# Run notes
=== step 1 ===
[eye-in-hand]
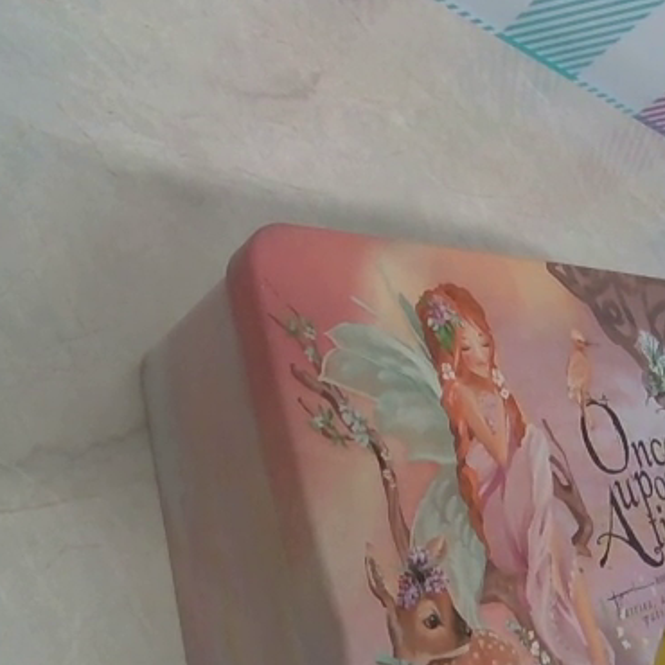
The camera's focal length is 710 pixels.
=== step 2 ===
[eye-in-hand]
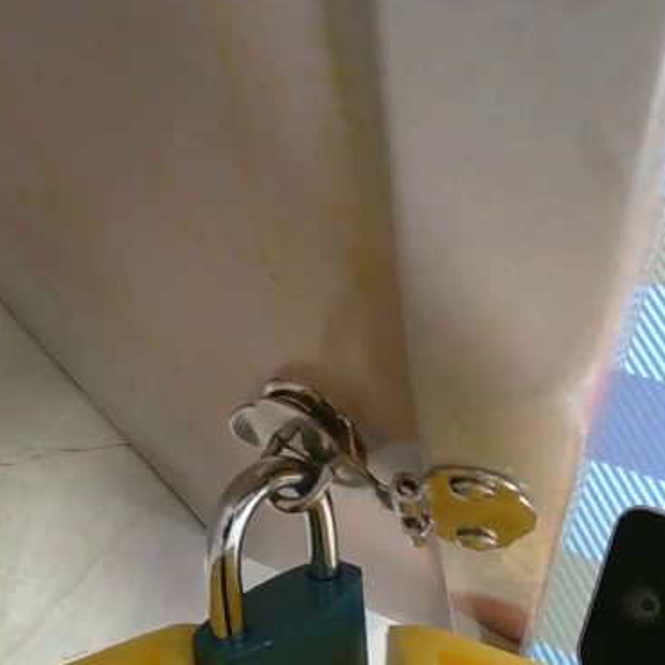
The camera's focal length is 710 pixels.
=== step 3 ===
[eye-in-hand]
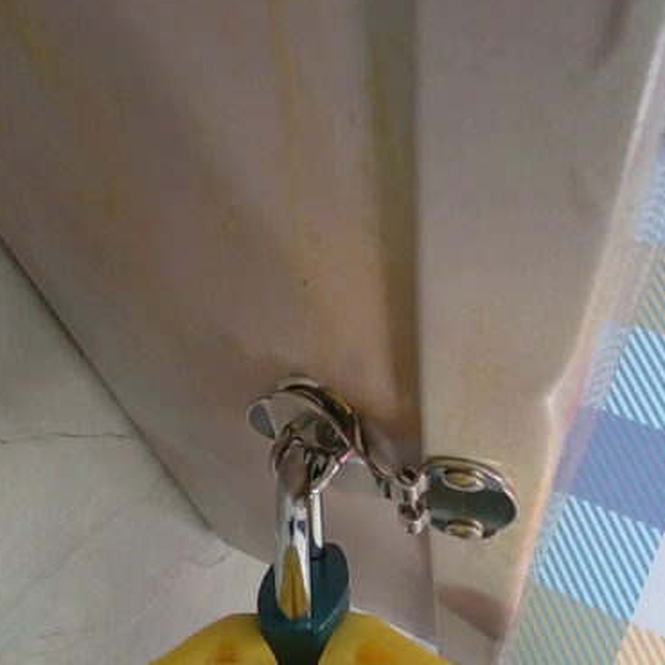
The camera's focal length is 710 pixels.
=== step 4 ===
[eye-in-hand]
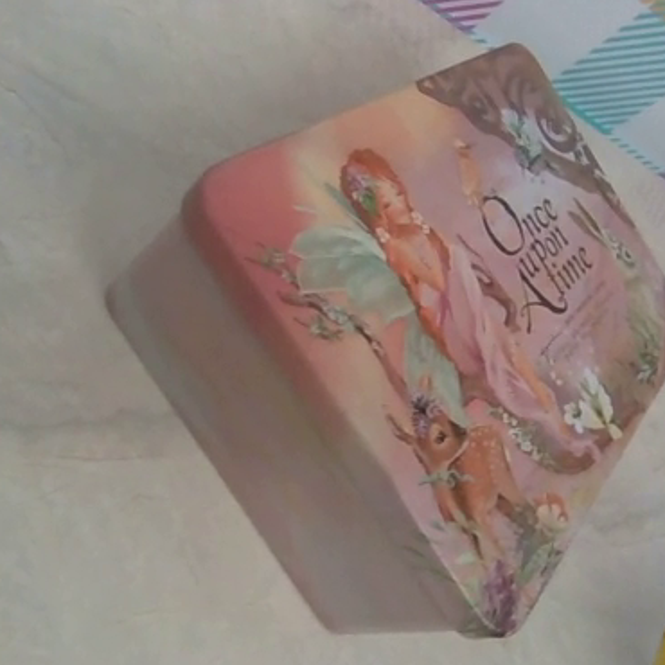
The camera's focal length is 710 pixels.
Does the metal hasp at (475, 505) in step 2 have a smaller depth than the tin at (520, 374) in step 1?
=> Yes
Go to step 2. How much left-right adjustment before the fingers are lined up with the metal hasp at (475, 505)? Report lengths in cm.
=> Right 2.1 centimetres
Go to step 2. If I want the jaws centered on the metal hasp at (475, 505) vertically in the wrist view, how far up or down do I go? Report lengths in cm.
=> Up 2.4 centimetres
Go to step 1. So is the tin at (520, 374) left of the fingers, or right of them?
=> Right
